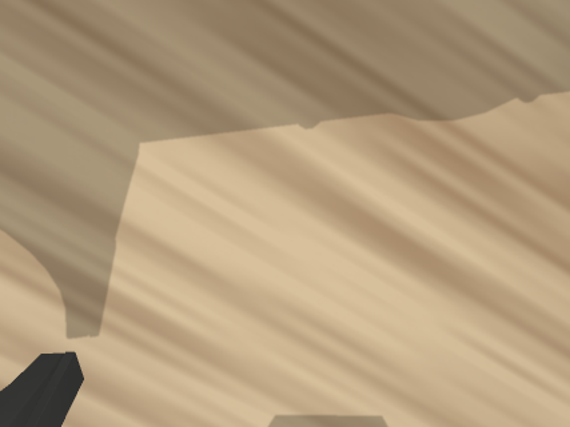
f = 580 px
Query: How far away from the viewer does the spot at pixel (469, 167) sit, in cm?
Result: 9.6 cm
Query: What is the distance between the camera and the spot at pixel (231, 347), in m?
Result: 0.098 m
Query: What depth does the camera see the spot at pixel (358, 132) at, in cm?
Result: 9.5 cm
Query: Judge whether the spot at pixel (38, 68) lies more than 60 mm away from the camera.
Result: yes
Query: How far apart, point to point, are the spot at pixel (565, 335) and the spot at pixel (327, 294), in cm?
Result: 4.3 cm
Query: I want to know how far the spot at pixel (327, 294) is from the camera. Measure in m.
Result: 0.098 m
